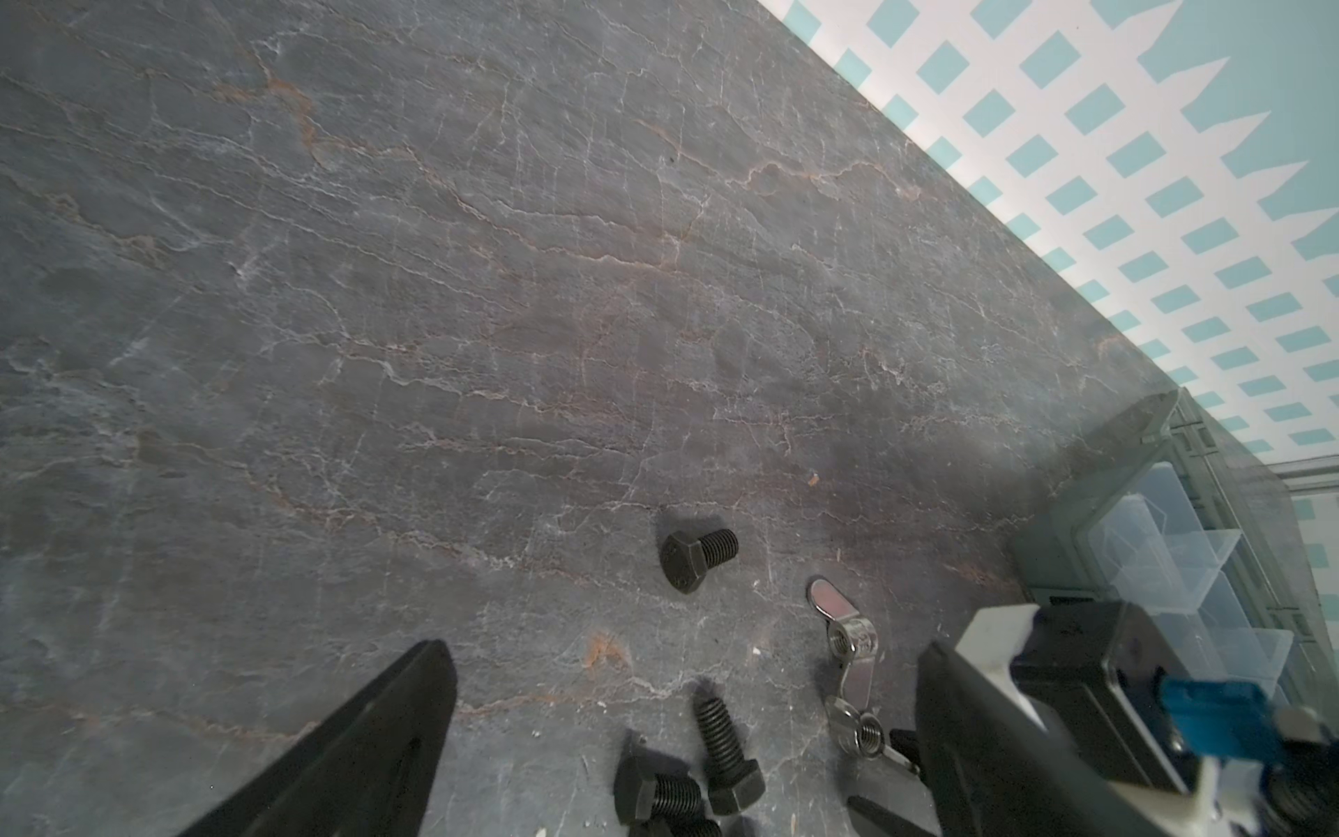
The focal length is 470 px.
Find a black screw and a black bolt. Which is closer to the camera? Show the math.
Black screw: at (648, 794), depth ≈ 16.7 cm
Black bolt: at (690, 556), depth ≈ 19.5 cm
Depths: 16.7 < 19.5
Answer: black screw
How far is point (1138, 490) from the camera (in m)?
0.32
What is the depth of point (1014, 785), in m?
0.07
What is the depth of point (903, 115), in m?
0.44
